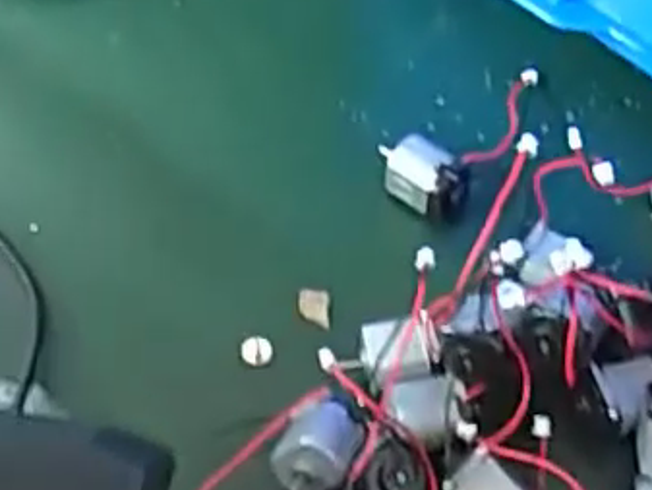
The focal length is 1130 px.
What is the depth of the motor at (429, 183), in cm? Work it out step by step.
Opposite edges: (383, 178), (468, 178)
Physical size ≈ 2.6 cm
Size in pixels = 468 − 383 = 85 px
Distance from the camera = focal length × physical size ÷ size in pixels = 1130 × 2.6 ÷ 85 = 34.6 cm
